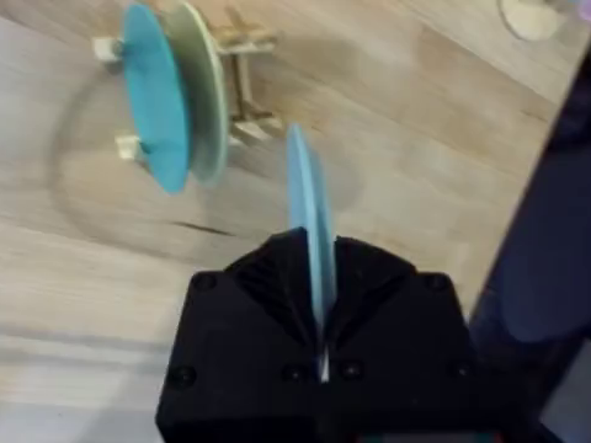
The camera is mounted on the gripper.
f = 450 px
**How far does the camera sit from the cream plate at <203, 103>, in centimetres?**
26 centimetres.

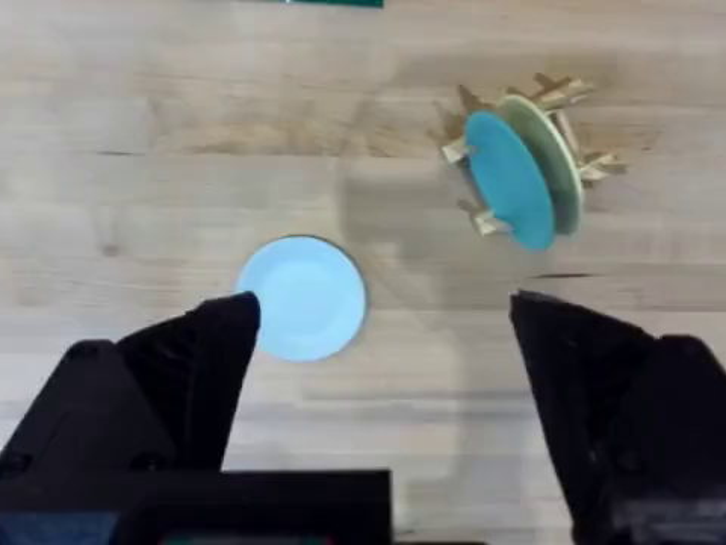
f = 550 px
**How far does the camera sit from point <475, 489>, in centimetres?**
54 centimetres.

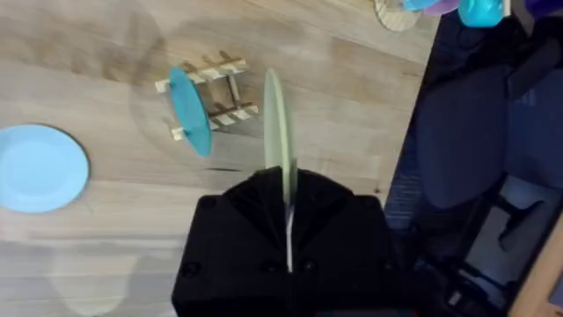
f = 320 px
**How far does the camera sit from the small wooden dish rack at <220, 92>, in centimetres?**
47 centimetres.

